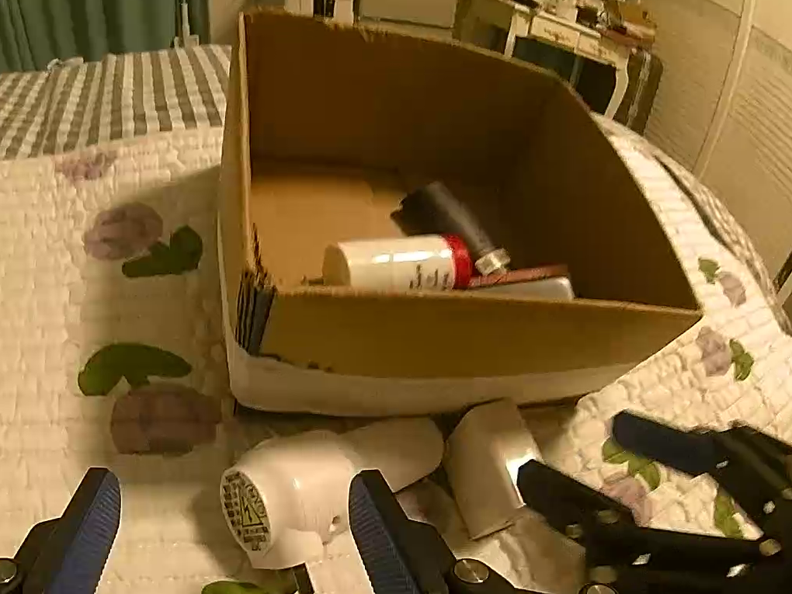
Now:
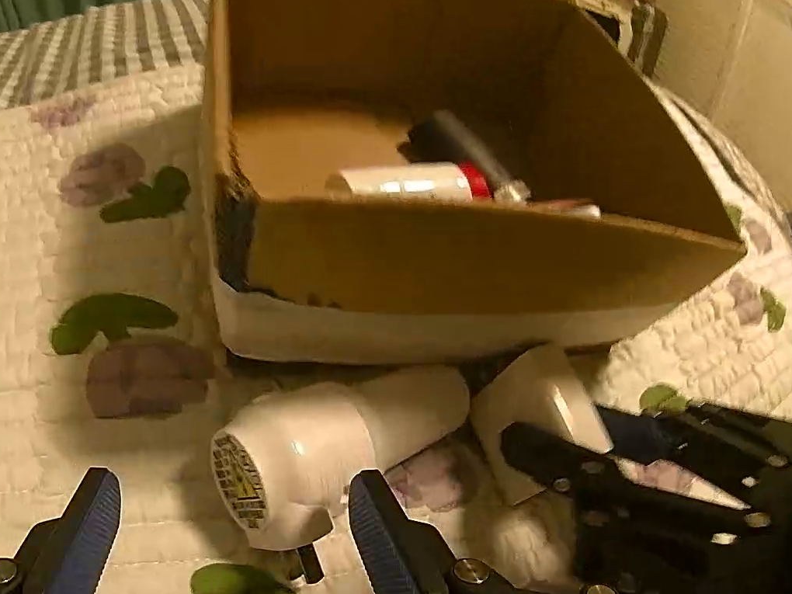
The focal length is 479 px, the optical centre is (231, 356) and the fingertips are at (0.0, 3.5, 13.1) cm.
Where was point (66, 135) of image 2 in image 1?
[89, 189]
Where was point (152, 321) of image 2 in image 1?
[169, 370]
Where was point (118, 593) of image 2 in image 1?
out of view
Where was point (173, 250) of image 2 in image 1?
[187, 307]
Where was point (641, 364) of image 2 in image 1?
[606, 415]
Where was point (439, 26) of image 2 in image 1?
[434, 103]
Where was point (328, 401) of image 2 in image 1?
[322, 446]
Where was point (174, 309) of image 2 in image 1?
[188, 361]
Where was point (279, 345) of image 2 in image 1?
[282, 399]
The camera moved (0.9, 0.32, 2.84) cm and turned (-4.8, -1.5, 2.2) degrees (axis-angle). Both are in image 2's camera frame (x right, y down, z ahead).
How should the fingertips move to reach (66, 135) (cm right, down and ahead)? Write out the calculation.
In image 1: (89, 189)
Lens distortion: too large to triangulate
Depth by eye ≈ 25.2 cm
Right of the camera ≈ -9.9 cm
Down from the camera ≈ -13.2 cm
From the fingertips = (right, down, depth) - fingertips = (-9.9, -13.2, 25.2) - (0.0, 3.5, 13.1) = (-9.9, -16.7, 12.1) cm
Between the fingers? no
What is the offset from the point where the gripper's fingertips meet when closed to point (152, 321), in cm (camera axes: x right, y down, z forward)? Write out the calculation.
In image 1: (169, 370)
Lens distortion: small
Corrected for the turn = (169, 370) rotated by (4.8, 1.5, -2.2) degrees = (181, 332)
Parallax in x = 181 - 152 = 29 px
Pixels from centre = 181 - 231 = -50 px
Depth = (focal length · move right - pixels from centre · move ahead) / parallax = (479 · 0.9 - (-50) · 2.84) / 29 = (431.1 - (-142)) / 29 = 573.1 / 29 = 19.8 cm
Right of the camera = (x - centre x) · depth / focal length = (152 - 231) · 19.8 / 479 = -3.3 cm
Down from the camera = (y - centre y) · depth / focal length = (321 - 356) · 19.8 / 479 = -1.4 cm
From the fingertips = (right, down, depth) - fingertips = (-3.3, -1.4, 19.8) - (0.0, 3.5, 13.1) = (-3.3, -4.9, 6.7) cm
Between the fingers? no
